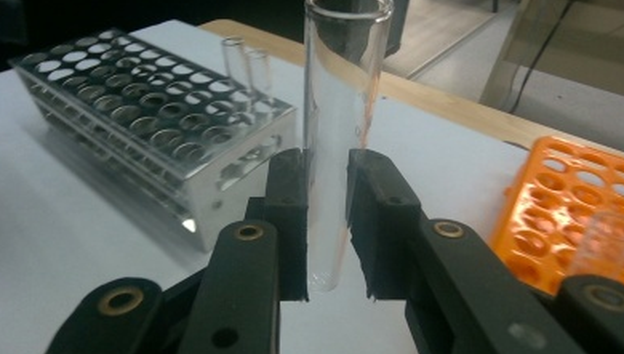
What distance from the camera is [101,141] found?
0.261 meters

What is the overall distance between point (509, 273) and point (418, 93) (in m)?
0.441

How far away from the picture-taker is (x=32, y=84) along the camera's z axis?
0.295 meters

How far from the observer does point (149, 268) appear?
0.770 ft

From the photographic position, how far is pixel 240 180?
0.241 metres

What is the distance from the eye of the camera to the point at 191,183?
202mm

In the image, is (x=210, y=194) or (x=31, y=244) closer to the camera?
(x=210, y=194)

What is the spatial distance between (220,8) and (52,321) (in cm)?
119.4

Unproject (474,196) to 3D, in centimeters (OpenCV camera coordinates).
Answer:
(14.0, 1.7, 30.2)

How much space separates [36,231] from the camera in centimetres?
25.1

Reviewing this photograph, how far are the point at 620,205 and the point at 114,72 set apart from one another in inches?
15.13

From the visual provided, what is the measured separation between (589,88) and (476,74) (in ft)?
2.081

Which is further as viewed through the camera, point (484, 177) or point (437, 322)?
point (484, 177)

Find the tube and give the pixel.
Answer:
(340, 135)

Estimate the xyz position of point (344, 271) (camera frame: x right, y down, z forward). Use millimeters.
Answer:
(23, 65, 240)

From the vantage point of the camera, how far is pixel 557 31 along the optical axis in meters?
1.207

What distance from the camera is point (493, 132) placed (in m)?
0.412

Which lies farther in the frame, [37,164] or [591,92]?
[591,92]
